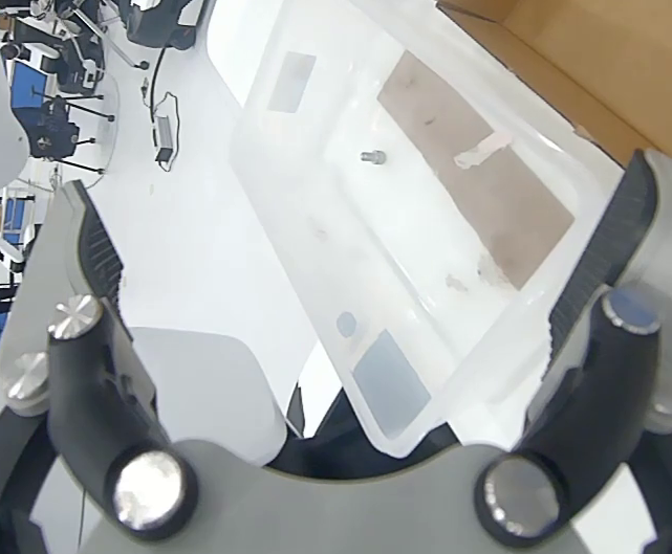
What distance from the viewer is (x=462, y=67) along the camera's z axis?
34.9cm

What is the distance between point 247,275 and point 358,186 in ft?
5.577

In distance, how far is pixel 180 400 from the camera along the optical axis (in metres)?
0.493

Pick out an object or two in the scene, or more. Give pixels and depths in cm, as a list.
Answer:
- tiny bolt (372, 158): 42.2 cm

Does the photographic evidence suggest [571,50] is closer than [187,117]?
Yes

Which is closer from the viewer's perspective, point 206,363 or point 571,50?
point 571,50

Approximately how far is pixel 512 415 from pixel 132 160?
330.2 cm

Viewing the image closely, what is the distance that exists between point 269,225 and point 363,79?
0.160 m

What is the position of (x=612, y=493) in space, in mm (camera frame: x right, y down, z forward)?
(153, 116, 303)

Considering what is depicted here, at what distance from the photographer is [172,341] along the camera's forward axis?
0.536m

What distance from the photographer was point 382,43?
0.412 m

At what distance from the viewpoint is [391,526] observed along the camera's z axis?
0.062 m

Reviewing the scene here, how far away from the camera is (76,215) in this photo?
0.339 feet

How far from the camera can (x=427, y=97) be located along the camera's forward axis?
37.8cm

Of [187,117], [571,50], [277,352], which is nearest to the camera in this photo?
[571,50]

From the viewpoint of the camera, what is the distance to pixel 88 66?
319.7cm

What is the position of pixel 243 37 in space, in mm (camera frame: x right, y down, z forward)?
(-114, -312, 612)

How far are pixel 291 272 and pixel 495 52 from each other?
215 millimetres
